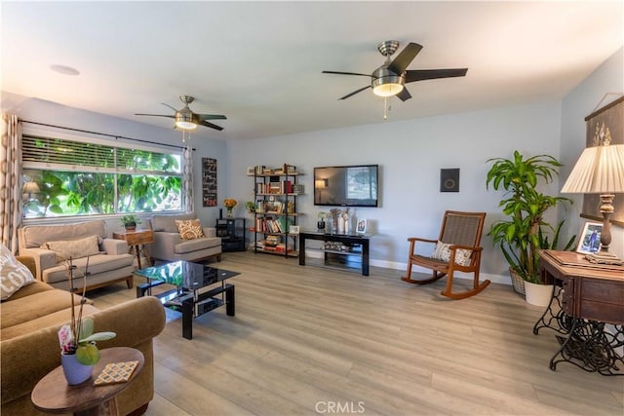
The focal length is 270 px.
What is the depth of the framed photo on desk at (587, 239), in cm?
229.3
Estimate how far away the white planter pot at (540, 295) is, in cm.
302.9
